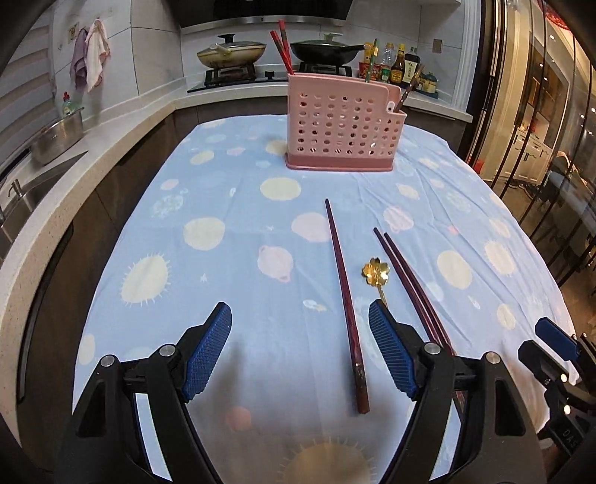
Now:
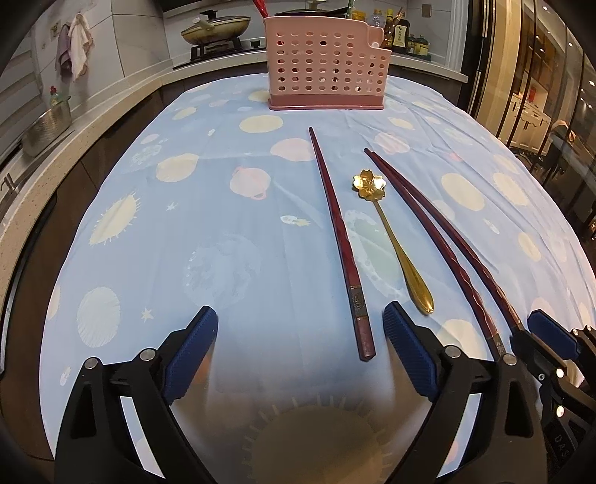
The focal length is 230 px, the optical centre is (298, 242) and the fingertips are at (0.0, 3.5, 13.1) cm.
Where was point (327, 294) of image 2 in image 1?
[338, 369]
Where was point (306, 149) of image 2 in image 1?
[323, 228]
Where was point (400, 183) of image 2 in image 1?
[402, 268]
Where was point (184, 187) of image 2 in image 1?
[213, 257]
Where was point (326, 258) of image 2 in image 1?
[338, 341]
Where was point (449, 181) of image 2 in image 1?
[444, 260]
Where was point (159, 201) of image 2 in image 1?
[191, 270]
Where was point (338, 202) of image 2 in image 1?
[349, 289]
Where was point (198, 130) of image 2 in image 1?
[219, 186]
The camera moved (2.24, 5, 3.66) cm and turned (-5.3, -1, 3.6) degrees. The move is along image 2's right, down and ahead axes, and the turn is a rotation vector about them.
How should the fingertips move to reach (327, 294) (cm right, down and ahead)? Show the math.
Same point in image 1: (338, 369)
Lens distortion: too large to triangulate
Depth ≈ 12.2 cm
Right of the camera ≈ 1.6 cm
Down from the camera ≈ 2.9 cm
Offset = (right, down, depth) - fingertips = (1.6, 2.9, 12.2) - (0.0, 3.5, 13.1) = (1.6, -0.6, -0.9) cm
Would the fingertips close on that exact spot? yes
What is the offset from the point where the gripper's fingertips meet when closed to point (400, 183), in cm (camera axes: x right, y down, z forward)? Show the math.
Same point in image 1: (402, 268)
Lens distortion: too large to triangulate
Depth ≈ 17.9 cm
Right of the camera ≈ 8.8 cm
Down from the camera ≈ -5.0 cm
Offset = (right, down, depth) - fingertips = (8.8, -5.0, 17.9) - (0.0, 3.5, 13.1) = (8.8, -8.5, 4.8) cm
Would the fingertips close on that exact spot? no
